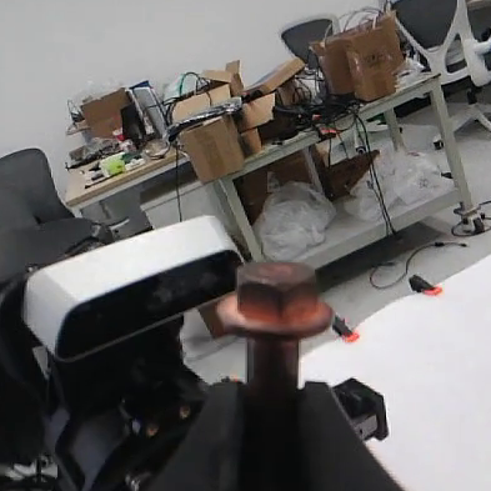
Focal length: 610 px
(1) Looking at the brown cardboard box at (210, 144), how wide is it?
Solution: 7.4 inches
